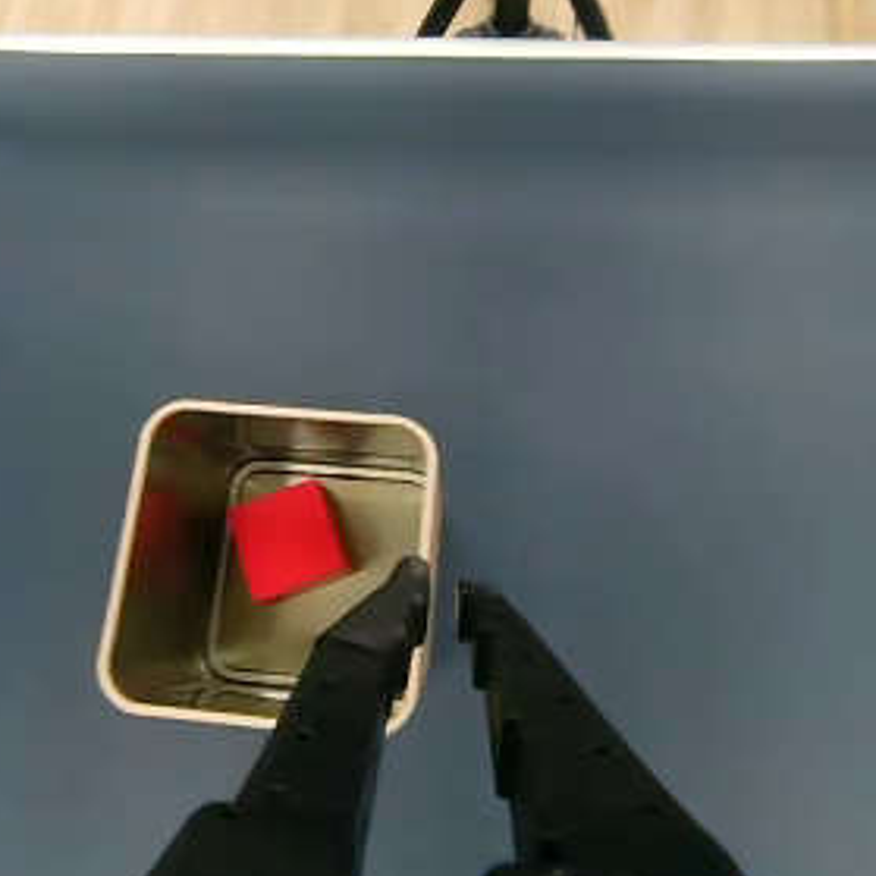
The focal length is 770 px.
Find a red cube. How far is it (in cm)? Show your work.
Location: (287, 538)
Opposite edges: (240, 558), (341, 524)
Apparent size = √((341 - 240)² + (558 - 524)²) = 107 px
Real size ≈ 3.5 cm
Distance from the camera = focal length × real size / apparent size = 770 × 3.5 / 107 = 25.2 cm
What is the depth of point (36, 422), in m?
0.29
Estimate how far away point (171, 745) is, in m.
0.26
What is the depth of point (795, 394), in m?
0.29
